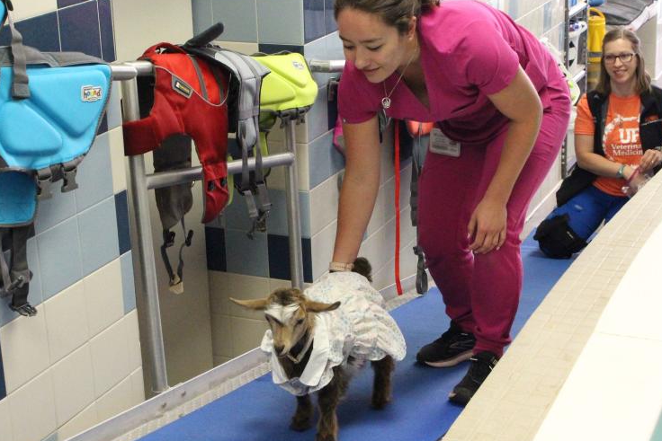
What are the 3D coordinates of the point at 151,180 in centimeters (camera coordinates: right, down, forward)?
(-52, -11, 294)

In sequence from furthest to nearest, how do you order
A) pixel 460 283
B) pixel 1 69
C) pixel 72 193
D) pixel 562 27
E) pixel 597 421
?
1. pixel 562 27
2. pixel 460 283
3. pixel 72 193
4. pixel 1 69
5. pixel 597 421

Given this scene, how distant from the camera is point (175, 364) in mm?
3879

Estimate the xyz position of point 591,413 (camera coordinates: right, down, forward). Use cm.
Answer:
(44, 33, 175)

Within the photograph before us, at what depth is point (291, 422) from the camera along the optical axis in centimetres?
284

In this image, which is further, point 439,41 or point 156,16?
point 156,16

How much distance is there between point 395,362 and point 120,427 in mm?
880

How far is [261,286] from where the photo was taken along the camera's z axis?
3.88 metres

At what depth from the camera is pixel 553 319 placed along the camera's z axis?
223 centimetres

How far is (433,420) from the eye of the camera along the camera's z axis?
2.89 m

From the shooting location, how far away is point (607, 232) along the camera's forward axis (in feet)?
9.22

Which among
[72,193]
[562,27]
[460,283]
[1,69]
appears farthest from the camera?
[562,27]

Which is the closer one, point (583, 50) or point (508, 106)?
point (508, 106)

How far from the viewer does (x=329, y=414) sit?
2673 millimetres

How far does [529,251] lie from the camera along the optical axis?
4698 millimetres

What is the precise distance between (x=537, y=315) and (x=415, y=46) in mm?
799

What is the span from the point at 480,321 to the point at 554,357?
97 cm

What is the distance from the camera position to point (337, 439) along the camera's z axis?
2.74 meters

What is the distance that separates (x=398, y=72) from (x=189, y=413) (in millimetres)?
1131

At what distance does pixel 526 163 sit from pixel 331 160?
1072mm

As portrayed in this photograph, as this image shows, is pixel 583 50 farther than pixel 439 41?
Yes

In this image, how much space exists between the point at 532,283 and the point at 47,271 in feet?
7.37

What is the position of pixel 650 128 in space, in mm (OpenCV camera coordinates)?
(1361, -391, 4396)
